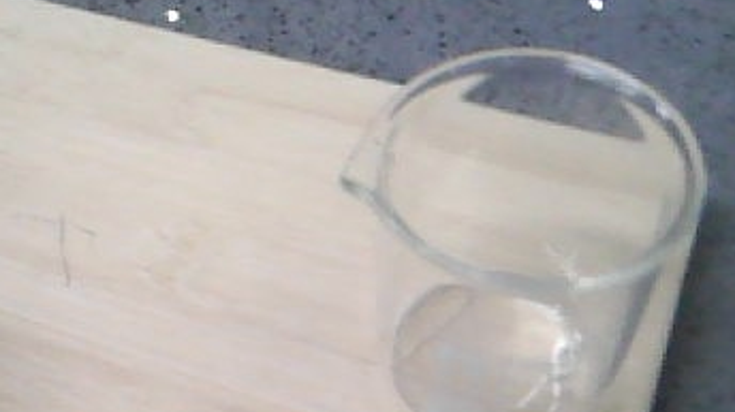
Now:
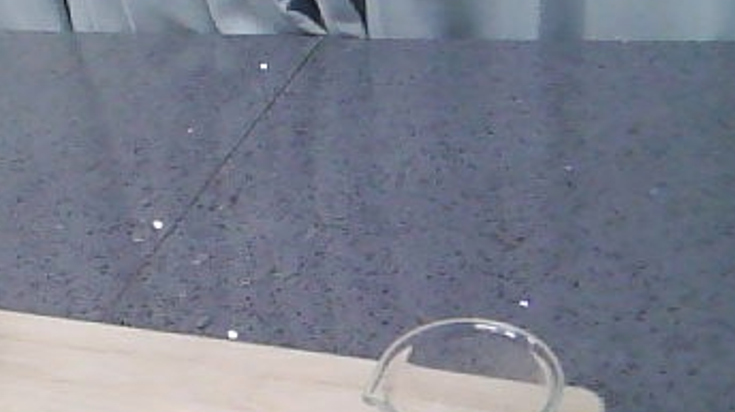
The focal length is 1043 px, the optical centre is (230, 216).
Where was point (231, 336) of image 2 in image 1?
[170, 18]
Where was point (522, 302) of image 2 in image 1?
[594, 0]
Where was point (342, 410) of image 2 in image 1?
[312, 152]
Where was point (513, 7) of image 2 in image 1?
out of view
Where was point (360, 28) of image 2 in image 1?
out of view
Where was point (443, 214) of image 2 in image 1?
out of view
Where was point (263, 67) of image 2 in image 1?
out of view
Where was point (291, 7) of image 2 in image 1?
out of view
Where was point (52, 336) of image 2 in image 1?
out of view
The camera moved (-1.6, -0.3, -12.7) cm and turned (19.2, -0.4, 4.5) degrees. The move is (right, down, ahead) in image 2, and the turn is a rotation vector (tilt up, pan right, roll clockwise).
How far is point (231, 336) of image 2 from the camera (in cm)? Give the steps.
In image 1: (170, 18)
Lens distortion: small
With the camera's turn undone = (170, 18) rotated by (-19.2, 0.4, -4.5) degrees = (176, 376)
Disparity in x = 176 - 231 = -55 px
Pixels from centre = 176 - 230 = -54 px
Depth = (focal length * move right - pixels from centre * move ahead) / disparity = (1043 * (-1.6) - (-54) * (-12.7)) / (-55) = (-1668.8 - 685.8) / (-55) = -2354.6 / (-55) = 42.8 cm
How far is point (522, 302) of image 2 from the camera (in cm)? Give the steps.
In image 1: (594, 0)
Lens distortion: small
With the camera's turn undone = (594, 0) rotated by (-19.2, 0.4, -4.5) degrees = (592, 325)
Disparity in x = 592 - 522 = 70 px
Pixels from centre = 592 - 230 = 362 px
Depth = (focal length * move right - pixels from centre * move ahead) / disparity = (1043 * (-1.6) - 362 * (-12.7)) / 70 = (-1668.8 - (-4597.4)) / 70 = 2928.6 / 70 = 41.8 cm
